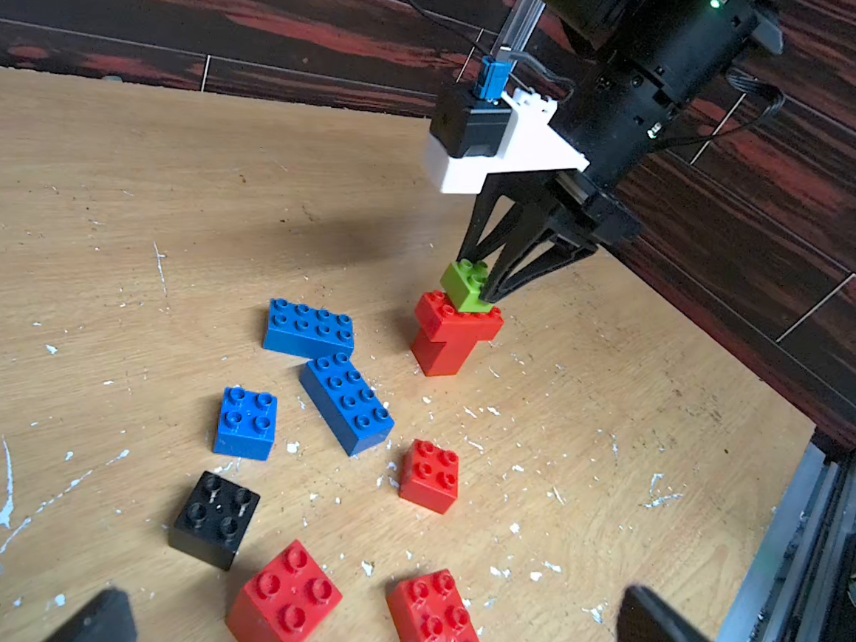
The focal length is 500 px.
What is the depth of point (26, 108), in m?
0.440
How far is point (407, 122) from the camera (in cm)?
81.1
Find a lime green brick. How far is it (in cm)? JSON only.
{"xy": [467, 275], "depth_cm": 34.8}
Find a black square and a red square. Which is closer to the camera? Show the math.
Black square: at (210, 524), depth ≈ 23.2 cm
Red square: at (432, 466), depth ≈ 30.7 cm
Compare the depths: 23.2 < 30.7
Answer: black square
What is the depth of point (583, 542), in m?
0.338
